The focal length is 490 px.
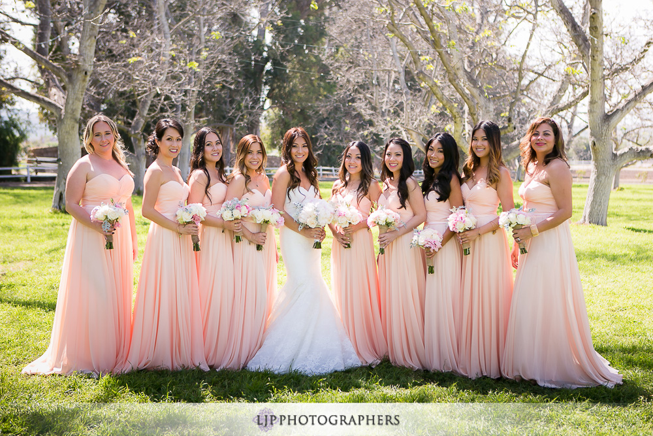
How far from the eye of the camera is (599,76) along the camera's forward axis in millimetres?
12625

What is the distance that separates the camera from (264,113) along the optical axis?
4081 cm

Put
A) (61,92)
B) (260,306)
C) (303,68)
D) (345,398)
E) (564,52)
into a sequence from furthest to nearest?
(303,68) → (61,92) → (564,52) → (260,306) → (345,398)

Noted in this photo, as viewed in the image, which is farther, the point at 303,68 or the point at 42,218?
the point at 303,68

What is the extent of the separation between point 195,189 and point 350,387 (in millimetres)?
2705

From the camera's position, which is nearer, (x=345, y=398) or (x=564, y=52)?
(x=345, y=398)

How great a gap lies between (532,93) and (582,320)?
23.1m

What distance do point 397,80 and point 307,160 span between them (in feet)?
96.4

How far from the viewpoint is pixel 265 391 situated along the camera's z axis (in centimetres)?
471

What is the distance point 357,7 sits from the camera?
2188 centimetres

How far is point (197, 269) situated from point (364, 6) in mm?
18158

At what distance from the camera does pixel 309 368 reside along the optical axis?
17.1ft

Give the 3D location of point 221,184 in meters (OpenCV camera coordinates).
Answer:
(-1.20, -0.39, 5.59)

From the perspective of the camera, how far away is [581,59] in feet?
43.7

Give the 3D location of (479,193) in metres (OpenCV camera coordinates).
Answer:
(1.65, -0.27, 5.27)

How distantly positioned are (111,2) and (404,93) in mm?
13990

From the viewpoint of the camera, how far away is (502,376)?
5066 mm

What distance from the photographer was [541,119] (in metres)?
5.09

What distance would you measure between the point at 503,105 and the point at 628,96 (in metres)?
9.58

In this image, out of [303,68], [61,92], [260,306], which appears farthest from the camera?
[303,68]

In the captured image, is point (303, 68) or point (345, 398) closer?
point (345, 398)

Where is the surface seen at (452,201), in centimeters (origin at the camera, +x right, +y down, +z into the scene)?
(141, -19, 546)

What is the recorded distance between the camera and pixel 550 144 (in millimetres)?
5027
